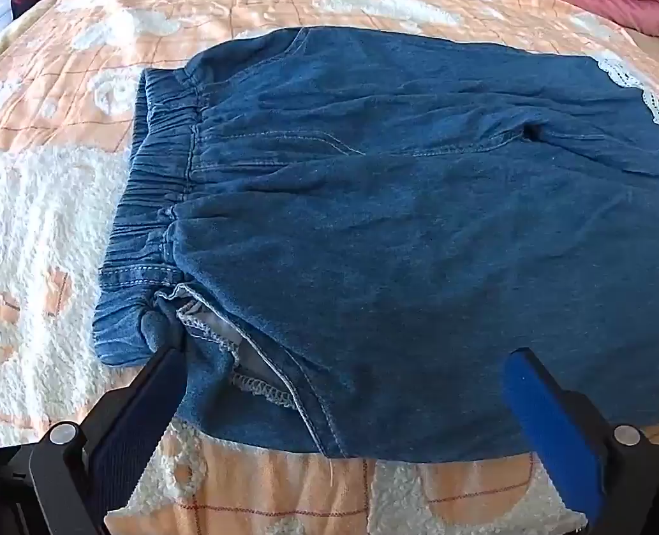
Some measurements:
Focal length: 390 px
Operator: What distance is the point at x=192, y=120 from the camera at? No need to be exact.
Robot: 0.22 meters
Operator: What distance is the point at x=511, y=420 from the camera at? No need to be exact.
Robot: 0.14 meters
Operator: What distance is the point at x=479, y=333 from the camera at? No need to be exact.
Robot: 0.16 meters
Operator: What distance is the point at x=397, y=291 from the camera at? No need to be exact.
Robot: 0.17 meters
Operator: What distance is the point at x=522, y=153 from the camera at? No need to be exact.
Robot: 0.23 meters
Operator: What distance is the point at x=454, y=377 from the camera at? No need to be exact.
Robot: 0.15 meters
